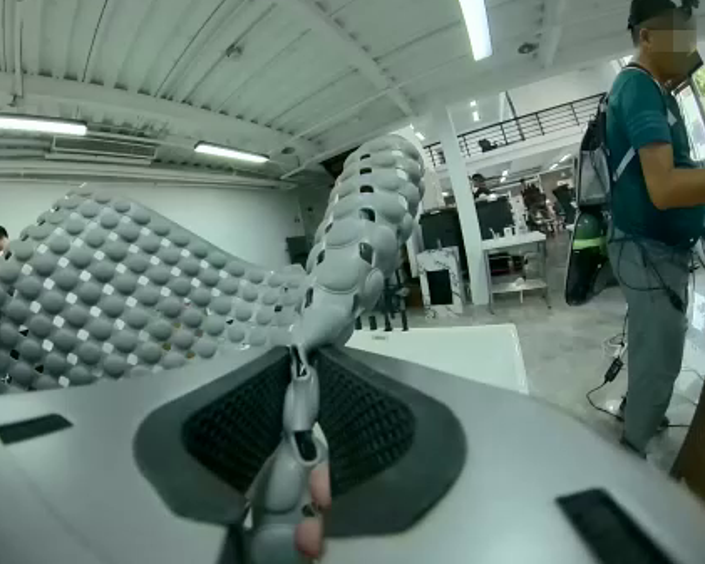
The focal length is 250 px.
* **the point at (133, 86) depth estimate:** 127 centimeters
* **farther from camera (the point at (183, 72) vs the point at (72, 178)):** the point at (72, 178)
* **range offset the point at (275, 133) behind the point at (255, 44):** 163 centimeters
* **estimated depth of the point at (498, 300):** 333 centimeters
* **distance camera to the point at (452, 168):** 311 centimeters
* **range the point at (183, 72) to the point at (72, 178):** 223 centimeters
